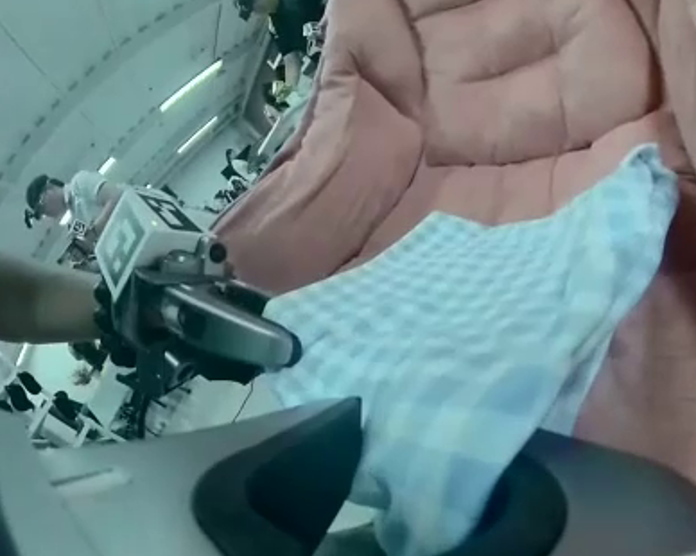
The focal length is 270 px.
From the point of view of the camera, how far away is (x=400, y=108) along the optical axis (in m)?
0.391

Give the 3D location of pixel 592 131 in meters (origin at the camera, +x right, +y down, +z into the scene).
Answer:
(0.290, -0.178, 0.221)

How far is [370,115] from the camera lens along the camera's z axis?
0.373 meters

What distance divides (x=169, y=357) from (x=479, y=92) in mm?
466

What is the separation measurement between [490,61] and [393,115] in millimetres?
168

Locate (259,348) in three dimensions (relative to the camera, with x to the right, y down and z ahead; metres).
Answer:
(-0.056, 0.045, 0.168)

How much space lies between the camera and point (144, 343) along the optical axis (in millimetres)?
190

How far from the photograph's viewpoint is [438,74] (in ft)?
1.130

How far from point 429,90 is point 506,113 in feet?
0.450

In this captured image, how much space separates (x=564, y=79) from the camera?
0.214 metres

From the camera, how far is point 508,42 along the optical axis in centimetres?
25.5

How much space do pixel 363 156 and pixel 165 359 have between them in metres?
0.330

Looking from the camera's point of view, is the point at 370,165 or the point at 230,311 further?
the point at 370,165

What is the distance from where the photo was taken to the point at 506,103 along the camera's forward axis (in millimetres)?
279

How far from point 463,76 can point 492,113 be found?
81mm

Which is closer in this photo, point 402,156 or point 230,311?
point 230,311

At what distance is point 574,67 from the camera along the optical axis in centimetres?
19.6

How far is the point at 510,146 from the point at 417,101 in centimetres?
16.9

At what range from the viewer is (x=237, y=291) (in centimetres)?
23.1

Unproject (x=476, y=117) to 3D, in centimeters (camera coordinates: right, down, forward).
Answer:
(17.5, -22.8, 31.8)
